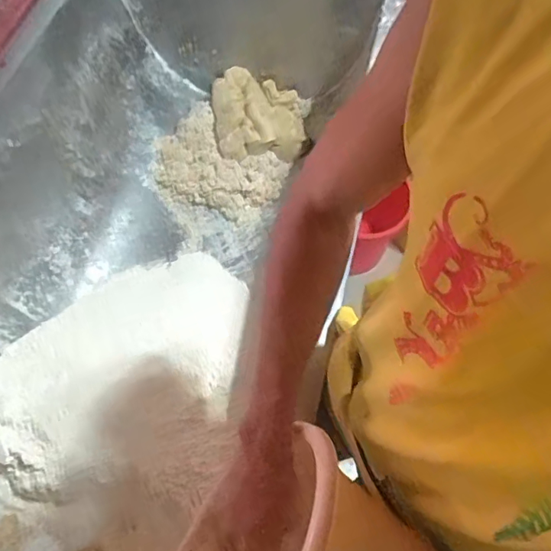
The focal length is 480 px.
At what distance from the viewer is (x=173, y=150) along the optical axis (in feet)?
3.92

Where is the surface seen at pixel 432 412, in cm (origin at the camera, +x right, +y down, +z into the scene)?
(10.4, 9.1, 32.0)

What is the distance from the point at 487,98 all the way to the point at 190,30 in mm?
1126

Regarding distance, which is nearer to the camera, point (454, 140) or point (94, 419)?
point (454, 140)

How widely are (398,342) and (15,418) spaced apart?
0.73m

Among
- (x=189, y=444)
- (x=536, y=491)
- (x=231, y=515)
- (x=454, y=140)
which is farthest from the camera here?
(x=189, y=444)

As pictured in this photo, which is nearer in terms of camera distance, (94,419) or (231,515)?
(231,515)

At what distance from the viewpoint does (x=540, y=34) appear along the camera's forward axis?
8.07 inches

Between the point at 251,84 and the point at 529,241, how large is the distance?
1.05m

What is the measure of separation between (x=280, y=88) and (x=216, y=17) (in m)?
0.22

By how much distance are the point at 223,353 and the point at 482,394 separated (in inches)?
26.39

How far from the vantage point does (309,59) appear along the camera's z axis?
1196 mm

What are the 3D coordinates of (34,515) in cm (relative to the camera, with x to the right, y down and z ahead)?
(-42.4, 42.3, 81.8)

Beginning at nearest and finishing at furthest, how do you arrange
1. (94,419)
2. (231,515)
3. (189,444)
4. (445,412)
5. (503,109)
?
(503,109)
(445,412)
(231,515)
(189,444)
(94,419)

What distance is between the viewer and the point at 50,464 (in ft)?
2.45

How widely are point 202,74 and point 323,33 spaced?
0.32 metres

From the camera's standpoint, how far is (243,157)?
3.770 ft

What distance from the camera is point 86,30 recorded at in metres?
1.03

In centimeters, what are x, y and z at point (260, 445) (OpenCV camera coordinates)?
(-1.3, 15.4, 42.6)

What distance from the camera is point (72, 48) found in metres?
1.00

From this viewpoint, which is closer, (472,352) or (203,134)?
(472,352)

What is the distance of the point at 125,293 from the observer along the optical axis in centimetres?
105.0

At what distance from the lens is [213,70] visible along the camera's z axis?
1.25m
